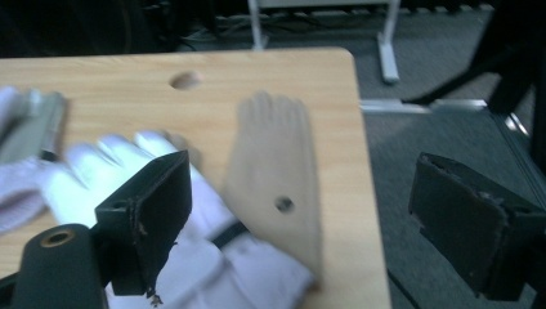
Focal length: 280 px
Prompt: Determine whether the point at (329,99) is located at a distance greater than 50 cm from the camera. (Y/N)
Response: N.

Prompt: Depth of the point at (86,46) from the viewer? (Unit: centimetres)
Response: 127.3

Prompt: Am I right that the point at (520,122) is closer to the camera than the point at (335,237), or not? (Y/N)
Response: N.

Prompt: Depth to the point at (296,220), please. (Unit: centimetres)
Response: 23.1

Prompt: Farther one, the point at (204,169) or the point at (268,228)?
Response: point at (204,169)

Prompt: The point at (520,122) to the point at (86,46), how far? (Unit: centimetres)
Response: 187.2

